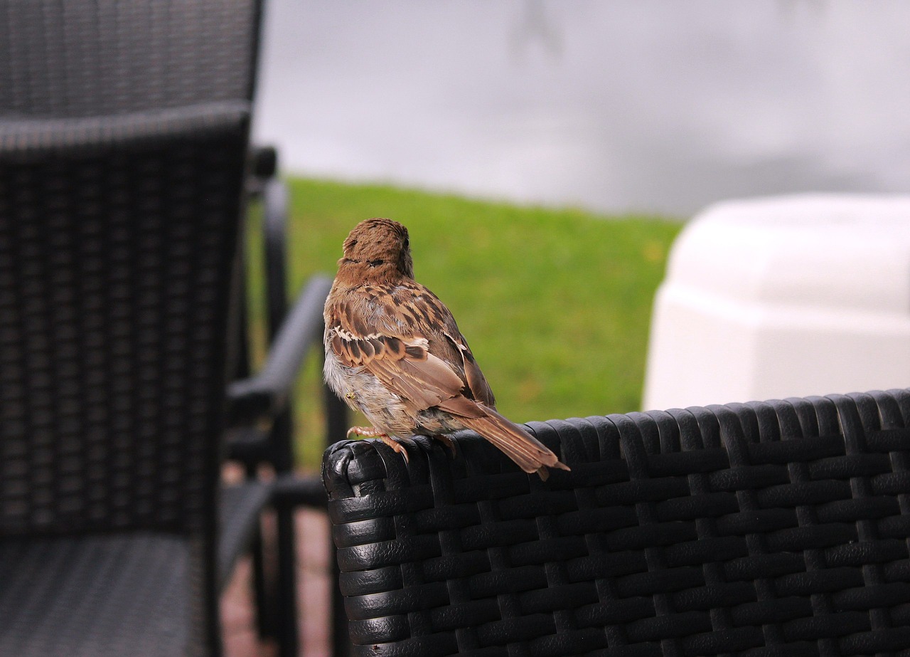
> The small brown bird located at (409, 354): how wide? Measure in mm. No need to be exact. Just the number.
59
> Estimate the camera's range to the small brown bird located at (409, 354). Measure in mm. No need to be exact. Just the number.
624
